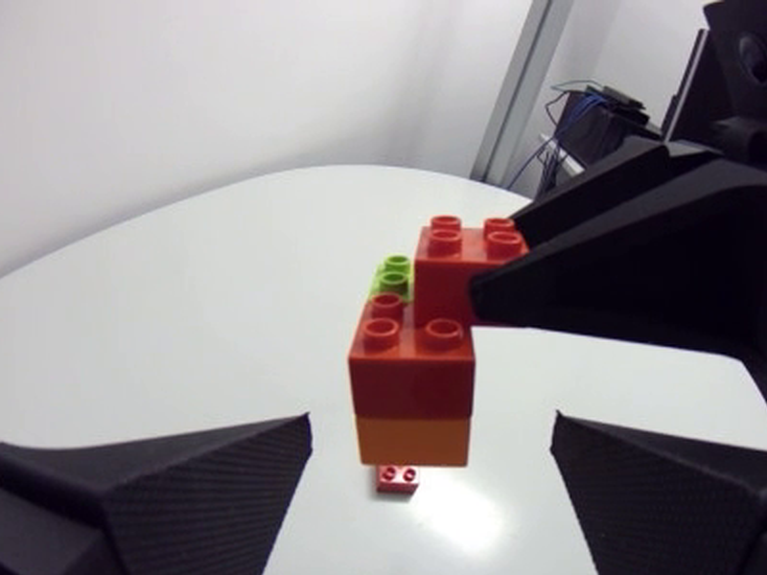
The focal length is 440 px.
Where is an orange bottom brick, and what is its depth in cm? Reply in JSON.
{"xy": [399, 441], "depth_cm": 11.6}
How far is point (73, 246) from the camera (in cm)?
42.5
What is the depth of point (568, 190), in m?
0.129
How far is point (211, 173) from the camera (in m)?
0.603
